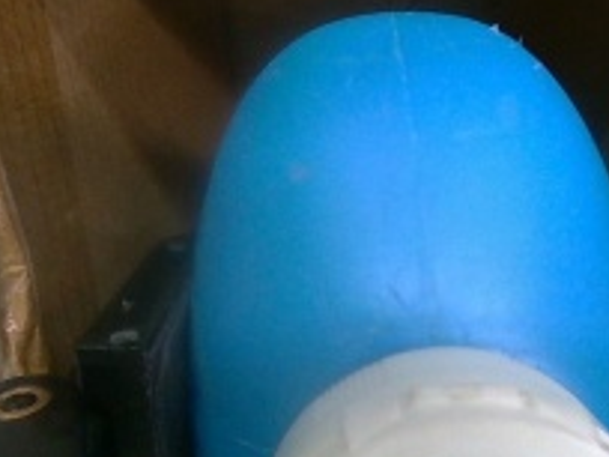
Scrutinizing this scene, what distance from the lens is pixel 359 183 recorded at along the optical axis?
2.88 inches

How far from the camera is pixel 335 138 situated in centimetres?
7.5

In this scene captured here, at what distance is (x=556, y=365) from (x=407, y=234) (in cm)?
2.2

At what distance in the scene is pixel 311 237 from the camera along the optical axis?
74mm

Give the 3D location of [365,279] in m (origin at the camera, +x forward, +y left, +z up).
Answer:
(0.071, -0.007, -0.006)

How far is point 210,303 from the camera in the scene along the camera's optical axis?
0.266 feet

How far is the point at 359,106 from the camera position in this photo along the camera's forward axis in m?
0.076

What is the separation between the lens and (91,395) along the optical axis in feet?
0.242

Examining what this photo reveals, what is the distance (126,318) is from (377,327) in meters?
0.031

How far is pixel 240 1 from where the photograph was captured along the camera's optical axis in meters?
0.229

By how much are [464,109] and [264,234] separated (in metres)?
0.028

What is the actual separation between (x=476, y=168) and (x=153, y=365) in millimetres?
42

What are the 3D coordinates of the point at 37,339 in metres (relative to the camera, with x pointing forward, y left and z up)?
(0.083, 0.034, -0.014)

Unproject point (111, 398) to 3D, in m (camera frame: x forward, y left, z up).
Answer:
(0.074, 0.022, -0.019)

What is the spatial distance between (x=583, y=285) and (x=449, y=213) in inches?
0.72

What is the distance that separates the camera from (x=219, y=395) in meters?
0.079

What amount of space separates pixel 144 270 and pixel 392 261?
3.8 cm

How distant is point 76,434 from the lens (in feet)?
0.213
